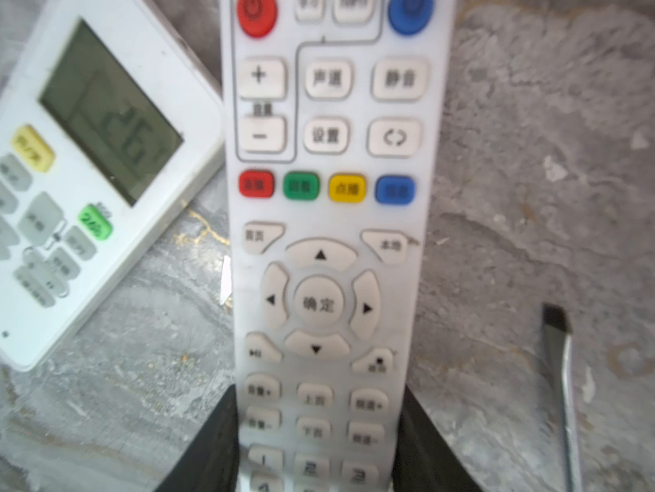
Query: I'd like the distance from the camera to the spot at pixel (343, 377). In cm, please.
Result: Roughly 7.4 centimetres
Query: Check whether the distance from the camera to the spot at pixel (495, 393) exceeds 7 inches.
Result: No
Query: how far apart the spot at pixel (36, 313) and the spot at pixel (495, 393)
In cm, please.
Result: Roughly 16.6 centimetres
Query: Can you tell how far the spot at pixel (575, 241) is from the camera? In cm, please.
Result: Roughly 8.3 centimetres
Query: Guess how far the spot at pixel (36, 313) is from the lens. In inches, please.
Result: Roughly 3.6 inches
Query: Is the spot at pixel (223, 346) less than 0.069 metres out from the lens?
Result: No
